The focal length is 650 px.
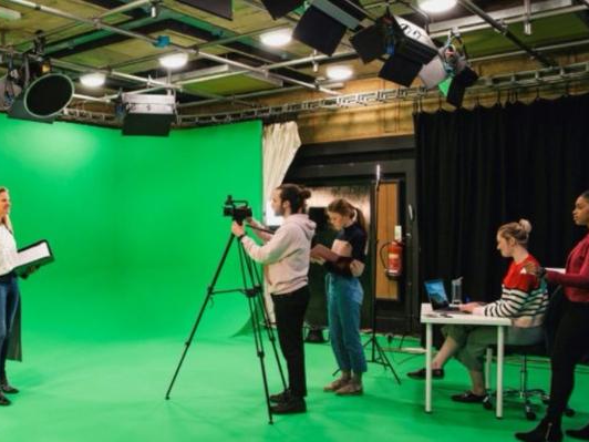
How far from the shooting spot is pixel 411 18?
17.2 ft

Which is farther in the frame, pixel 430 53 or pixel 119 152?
pixel 119 152

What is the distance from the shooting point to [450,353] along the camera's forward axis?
447cm

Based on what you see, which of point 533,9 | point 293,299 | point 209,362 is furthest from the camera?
point 209,362

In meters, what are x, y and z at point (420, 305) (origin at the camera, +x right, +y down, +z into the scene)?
(1.30, 0.87, 6.77)

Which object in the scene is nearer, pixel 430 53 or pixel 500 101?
pixel 430 53

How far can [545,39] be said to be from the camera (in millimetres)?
5690

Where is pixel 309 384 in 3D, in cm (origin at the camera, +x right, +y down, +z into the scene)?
(11, 126, 502)

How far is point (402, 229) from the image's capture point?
23.6 ft

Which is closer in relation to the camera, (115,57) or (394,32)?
(394,32)

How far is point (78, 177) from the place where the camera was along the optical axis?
7.97 m

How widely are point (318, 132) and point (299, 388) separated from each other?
4227 mm

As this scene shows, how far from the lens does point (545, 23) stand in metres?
5.19

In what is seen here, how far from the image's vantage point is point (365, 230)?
466 cm

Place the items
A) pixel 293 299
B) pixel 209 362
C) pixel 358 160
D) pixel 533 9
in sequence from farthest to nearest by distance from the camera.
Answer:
pixel 358 160 > pixel 209 362 > pixel 533 9 > pixel 293 299

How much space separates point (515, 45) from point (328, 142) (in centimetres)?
246

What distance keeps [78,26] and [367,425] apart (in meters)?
3.96

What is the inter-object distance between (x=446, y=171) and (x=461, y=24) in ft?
5.96

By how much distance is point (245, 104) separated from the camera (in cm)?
833

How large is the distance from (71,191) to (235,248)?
2.14m

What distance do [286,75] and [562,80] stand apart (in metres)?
2.78

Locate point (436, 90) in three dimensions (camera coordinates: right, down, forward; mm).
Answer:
(1431, -1315, 6576)

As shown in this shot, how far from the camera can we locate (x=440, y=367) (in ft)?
15.1
